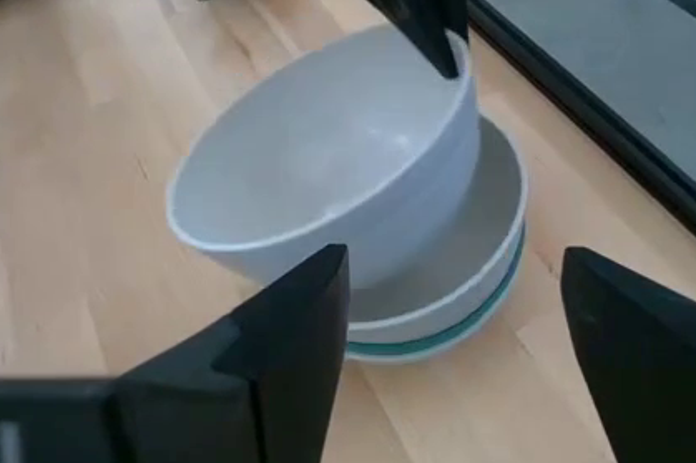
For the fingertips to be even with the white bowl at (333, 161), the arm must advance 20.4 cm.
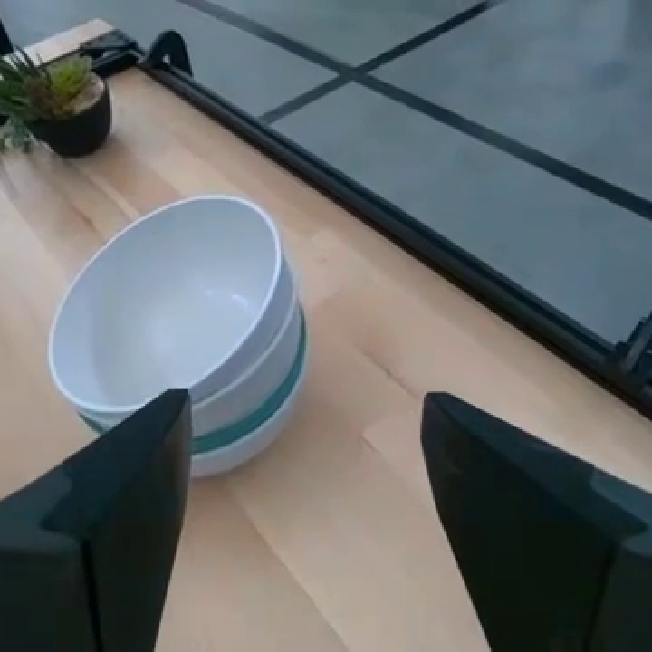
For the fingertips to be even with the top white bowl at (165, 325), the arm must advance 26.8 cm.
